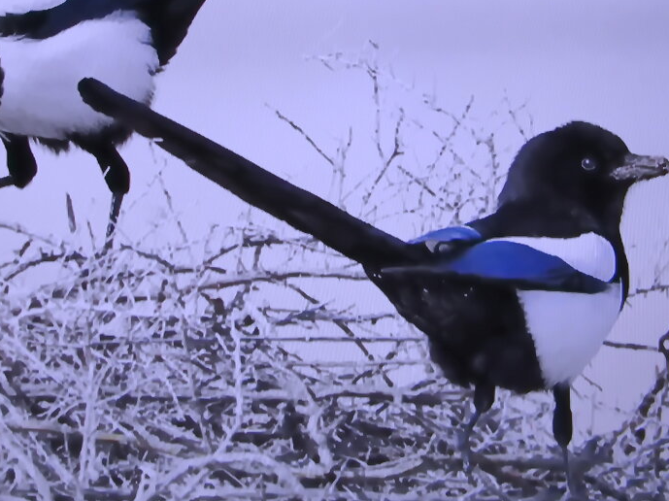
* **the magpie at (481,265) observed depth:** 87.4 centimeters
